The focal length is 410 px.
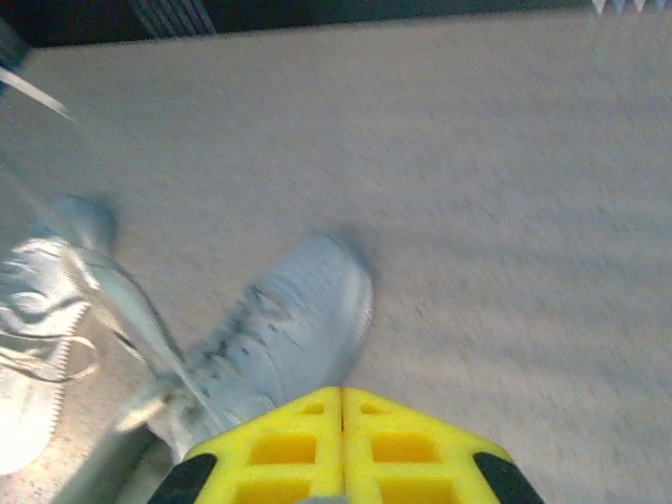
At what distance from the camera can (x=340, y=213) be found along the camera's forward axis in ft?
1.337

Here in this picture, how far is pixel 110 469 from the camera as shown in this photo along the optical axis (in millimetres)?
256

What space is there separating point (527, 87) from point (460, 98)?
67mm

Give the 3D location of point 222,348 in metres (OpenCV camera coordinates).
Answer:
(-0.079, 0.063, 0.280)

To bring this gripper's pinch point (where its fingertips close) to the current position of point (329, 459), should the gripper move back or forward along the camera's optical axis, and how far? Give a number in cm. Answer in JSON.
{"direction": "back", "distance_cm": 3.1}

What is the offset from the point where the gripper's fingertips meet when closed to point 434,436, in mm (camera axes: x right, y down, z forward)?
(15, -4, -24)

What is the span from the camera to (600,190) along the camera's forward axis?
13.82 inches

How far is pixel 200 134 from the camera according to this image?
1.692 ft

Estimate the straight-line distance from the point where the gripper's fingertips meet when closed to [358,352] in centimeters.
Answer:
25.3

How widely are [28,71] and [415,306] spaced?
789 millimetres

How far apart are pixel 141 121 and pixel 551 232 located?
52.5 centimetres

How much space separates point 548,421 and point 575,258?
0.130 meters

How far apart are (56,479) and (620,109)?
61.0 cm

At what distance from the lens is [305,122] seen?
478mm

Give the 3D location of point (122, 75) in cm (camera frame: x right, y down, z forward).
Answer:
(-33.1, -27.9, 62.6)

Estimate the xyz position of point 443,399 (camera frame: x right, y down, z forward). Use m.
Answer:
(0.080, 0.108, 0.308)

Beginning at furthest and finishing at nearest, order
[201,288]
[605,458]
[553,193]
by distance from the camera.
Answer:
[201,288]
[553,193]
[605,458]

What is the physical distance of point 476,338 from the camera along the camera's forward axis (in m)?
0.322

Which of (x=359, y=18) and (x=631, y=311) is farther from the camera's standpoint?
(x=359, y=18)

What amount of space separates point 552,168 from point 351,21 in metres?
0.333

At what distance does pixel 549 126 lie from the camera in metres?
0.393

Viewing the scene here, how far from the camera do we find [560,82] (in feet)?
1.356

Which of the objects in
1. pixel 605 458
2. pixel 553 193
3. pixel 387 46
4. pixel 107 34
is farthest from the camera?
pixel 107 34

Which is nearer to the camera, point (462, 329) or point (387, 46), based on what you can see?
point (462, 329)

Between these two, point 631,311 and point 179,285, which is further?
point 179,285

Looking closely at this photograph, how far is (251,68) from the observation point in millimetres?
550

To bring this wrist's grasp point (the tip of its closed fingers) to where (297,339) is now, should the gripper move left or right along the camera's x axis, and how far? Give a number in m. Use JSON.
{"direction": "left", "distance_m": 0.030}
